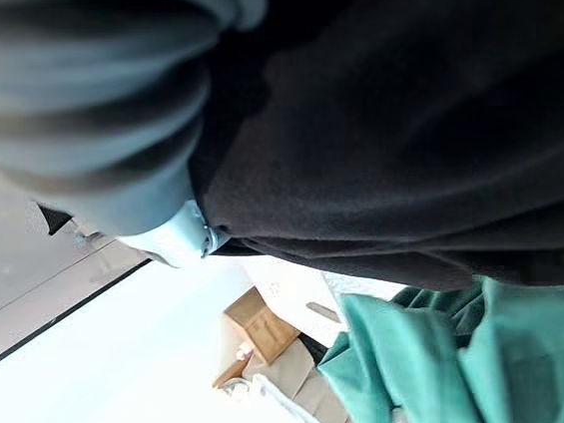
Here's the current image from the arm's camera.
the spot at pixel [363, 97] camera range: 0.073 meters
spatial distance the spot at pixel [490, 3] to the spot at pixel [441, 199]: 0.038 meters
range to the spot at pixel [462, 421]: 0.127 meters
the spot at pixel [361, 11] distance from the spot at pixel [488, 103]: 0.041 meters
